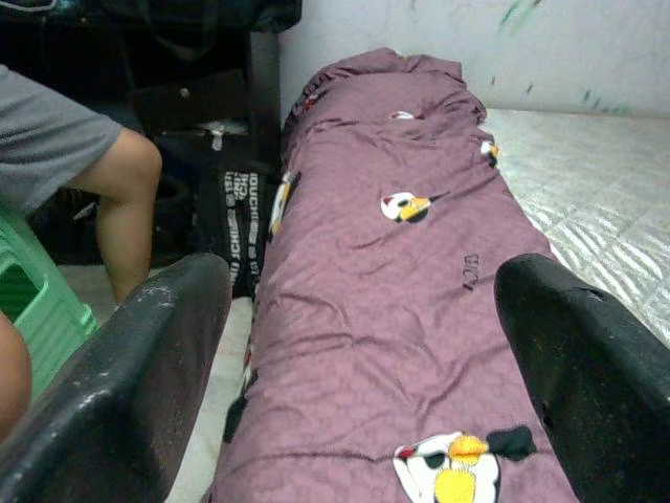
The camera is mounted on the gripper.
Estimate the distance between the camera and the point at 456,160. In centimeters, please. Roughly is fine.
91 centimeters
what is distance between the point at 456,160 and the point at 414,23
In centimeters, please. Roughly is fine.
56 centimeters
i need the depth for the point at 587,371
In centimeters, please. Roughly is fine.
7 centimeters
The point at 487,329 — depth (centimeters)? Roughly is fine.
53 centimeters
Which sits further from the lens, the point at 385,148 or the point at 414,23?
the point at 414,23
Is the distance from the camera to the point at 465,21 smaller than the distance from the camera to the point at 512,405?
no
